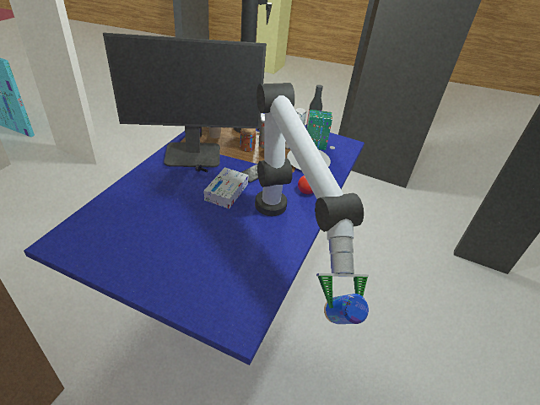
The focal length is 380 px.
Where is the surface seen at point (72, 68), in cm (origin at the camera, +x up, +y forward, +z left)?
(81.6, 236.0, 120.8)

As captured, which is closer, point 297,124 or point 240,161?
point 297,124

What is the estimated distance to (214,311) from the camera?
1.046 meters

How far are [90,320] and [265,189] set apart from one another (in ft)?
3.912

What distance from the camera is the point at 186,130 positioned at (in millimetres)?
1527

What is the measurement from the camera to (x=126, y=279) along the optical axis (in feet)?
3.615

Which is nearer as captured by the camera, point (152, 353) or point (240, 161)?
point (240, 161)

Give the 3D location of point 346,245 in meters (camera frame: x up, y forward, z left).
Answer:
(-0.104, 0.933, -0.186)

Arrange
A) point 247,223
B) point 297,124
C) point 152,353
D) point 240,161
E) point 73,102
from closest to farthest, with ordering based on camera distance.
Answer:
point 297,124 → point 247,223 → point 240,161 → point 152,353 → point 73,102

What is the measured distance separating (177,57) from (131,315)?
1.266 m

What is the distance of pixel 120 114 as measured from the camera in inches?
57.07

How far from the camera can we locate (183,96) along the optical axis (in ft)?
4.671

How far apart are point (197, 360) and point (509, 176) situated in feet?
5.972

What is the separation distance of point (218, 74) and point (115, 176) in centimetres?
165.0

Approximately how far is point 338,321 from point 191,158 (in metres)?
0.940

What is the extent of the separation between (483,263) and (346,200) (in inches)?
72.62

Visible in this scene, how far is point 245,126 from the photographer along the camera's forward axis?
1526 millimetres

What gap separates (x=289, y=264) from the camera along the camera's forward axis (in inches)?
47.08

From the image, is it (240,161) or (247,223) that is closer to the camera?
(247,223)

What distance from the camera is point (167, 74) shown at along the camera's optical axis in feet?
4.480

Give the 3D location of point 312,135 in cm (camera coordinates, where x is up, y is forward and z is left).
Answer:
(29.3, 167.5, -18.6)

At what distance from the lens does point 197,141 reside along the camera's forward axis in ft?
5.132

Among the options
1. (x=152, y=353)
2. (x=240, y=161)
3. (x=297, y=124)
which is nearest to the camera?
(x=297, y=124)
